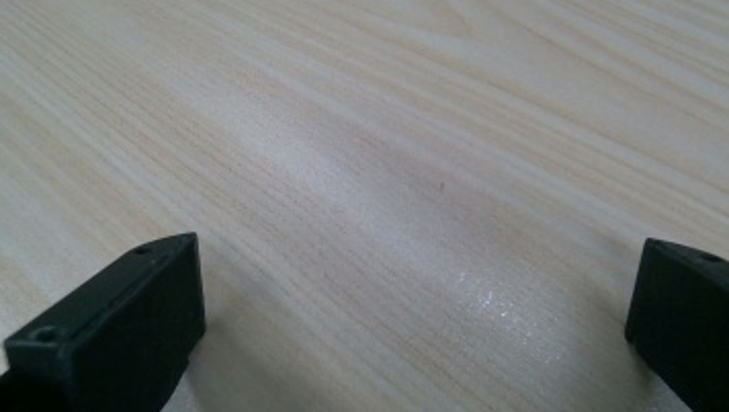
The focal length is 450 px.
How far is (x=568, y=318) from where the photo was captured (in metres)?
0.097

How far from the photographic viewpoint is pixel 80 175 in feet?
0.384

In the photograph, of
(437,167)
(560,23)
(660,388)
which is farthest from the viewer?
(560,23)

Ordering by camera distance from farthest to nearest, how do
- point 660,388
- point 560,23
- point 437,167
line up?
1. point 560,23
2. point 437,167
3. point 660,388

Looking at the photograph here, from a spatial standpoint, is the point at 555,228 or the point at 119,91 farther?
the point at 119,91

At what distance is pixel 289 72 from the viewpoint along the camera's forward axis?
13.3 cm

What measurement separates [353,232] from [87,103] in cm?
8.7

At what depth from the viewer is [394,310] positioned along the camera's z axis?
0.324ft

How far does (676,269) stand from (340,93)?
0.092 m

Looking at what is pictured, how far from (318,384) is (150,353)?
1.55 inches

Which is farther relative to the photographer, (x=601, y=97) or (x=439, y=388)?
(x=601, y=97)

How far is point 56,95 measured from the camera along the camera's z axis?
0.428 feet

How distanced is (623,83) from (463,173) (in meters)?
0.059

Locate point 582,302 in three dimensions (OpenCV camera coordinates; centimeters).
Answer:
(4.9, 2.2, 9.9)

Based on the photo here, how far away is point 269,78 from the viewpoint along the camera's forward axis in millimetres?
132

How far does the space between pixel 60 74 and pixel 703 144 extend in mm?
185

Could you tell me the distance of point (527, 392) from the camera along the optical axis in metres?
0.090

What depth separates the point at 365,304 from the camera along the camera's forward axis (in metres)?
0.100

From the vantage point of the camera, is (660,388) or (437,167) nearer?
(660,388)

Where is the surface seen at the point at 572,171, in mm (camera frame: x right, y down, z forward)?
(54, -9, 115)

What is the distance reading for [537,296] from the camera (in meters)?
0.100

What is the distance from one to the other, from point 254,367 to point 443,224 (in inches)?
2.13

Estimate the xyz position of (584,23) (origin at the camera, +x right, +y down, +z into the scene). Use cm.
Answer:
(7.0, -5.8, 14.2)
